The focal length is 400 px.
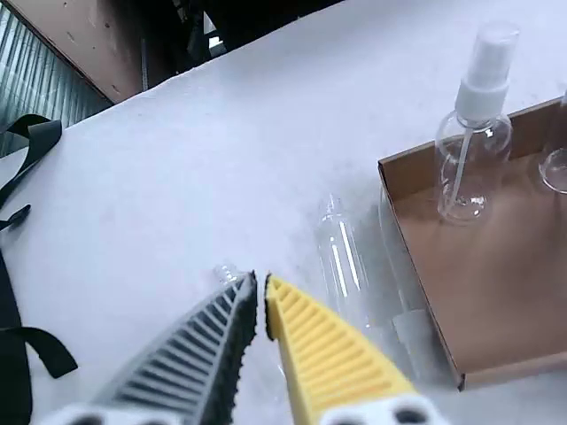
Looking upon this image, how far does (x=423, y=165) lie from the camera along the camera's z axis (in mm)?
291

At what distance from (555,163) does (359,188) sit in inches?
5.52

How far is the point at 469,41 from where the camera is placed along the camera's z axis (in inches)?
14.76

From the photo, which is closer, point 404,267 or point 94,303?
point 404,267

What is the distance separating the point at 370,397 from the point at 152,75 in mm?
1430

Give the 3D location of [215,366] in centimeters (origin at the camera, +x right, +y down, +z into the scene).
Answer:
(-1.5, 3.4, 9.0)

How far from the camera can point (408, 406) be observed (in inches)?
3.06

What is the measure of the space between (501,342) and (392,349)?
68 mm

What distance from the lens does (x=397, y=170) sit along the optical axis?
0.962ft

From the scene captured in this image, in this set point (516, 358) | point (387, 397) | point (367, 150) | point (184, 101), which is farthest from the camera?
point (184, 101)

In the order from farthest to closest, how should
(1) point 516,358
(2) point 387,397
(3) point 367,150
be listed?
(3) point 367,150
(1) point 516,358
(2) point 387,397

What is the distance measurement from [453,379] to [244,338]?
0.639 feet

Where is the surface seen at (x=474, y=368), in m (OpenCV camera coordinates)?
(0.120, 0.097, 0.253)

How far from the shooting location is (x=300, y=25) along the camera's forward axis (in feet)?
1.524

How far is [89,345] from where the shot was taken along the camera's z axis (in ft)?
1.158

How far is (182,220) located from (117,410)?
1.041 feet

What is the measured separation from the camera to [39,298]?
400 millimetres

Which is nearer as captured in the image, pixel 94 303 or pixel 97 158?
pixel 94 303

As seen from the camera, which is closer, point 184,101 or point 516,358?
point 516,358

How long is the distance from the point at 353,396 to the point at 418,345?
19.8 centimetres

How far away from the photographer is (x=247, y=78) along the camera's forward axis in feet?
1.483

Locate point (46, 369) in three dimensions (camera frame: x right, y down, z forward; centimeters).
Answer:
(-21.0, 13.7, 35.5)

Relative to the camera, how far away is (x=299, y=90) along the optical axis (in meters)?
0.417
